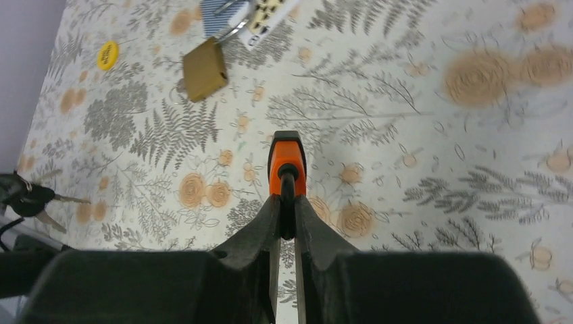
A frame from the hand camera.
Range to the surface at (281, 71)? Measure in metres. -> The surface at (281, 71) sits about 0.303 metres away.
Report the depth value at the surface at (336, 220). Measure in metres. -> 0.247 metres from the camera.
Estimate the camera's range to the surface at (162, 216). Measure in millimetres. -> Looks like 345 millimetres.
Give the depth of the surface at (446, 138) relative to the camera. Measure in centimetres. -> 21.9 centimetres or so.
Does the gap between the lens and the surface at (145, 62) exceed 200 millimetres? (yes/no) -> Yes
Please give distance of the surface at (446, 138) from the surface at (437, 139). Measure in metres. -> Estimated: 0.006 metres.
